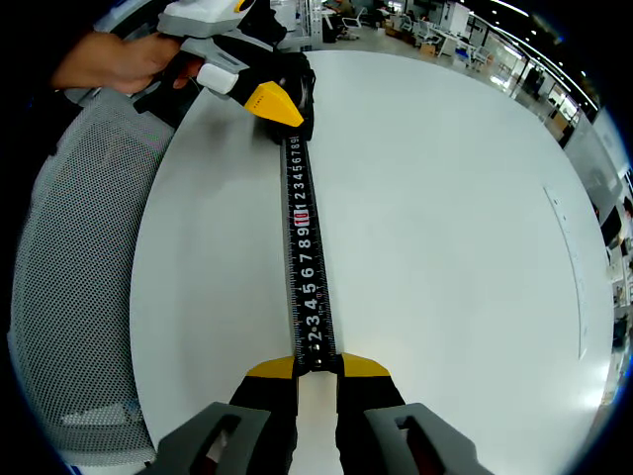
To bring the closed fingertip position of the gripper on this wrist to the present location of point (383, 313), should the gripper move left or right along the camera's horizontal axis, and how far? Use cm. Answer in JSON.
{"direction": "right", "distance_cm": 3.8}

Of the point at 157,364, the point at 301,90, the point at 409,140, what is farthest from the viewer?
the point at 409,140

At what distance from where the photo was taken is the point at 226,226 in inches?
6.15

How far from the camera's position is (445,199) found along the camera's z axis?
157mm

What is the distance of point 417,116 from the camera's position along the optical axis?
0.195 metres

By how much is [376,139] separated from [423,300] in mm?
154

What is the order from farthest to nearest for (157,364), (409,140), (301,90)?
(409,140), (301,90), (157,364)

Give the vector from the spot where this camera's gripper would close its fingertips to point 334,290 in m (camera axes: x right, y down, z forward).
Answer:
(0.006, -0.036, 0.012)

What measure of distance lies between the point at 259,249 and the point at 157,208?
0.442 feet

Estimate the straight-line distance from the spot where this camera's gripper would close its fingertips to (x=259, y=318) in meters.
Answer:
0.048

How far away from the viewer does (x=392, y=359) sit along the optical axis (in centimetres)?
12.0

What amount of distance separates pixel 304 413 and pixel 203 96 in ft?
1.469

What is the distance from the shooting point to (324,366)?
102mm

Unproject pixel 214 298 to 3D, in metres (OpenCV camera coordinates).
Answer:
(-0.078, 0.035, 0.138)

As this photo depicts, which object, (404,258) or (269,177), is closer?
(404,258)

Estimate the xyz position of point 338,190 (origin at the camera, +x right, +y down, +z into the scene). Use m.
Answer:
(0.015, -0.049, 0.162)

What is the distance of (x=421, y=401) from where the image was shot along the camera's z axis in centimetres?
10.8

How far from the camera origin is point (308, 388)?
4.58 inches

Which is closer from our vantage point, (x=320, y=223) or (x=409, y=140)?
(x=320, y=223)

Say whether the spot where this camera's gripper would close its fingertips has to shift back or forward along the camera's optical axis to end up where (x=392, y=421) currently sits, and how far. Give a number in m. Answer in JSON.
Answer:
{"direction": "back", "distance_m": 0.079}

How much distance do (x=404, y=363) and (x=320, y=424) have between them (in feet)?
0.232

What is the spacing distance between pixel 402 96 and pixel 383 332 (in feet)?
0.933

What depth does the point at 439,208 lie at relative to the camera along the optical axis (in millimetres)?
154

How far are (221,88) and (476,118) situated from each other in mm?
340

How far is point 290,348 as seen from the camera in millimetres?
126

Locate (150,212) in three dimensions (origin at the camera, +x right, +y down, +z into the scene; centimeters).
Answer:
(-18.0, -4.2, 16.7)

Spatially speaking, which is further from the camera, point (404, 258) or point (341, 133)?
point (341, 133)
